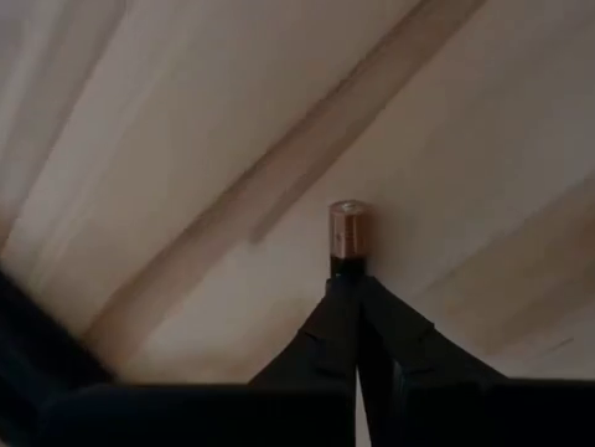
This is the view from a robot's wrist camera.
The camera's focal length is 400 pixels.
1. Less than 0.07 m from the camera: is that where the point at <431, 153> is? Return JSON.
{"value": false}
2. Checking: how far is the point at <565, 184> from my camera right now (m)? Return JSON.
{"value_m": 0.089}
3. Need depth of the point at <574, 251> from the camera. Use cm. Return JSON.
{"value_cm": 9.4}
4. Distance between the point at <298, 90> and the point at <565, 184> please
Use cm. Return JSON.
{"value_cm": 6.7}
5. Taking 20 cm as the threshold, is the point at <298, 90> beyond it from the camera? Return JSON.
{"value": false}
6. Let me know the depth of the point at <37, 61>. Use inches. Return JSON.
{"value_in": 5.0}
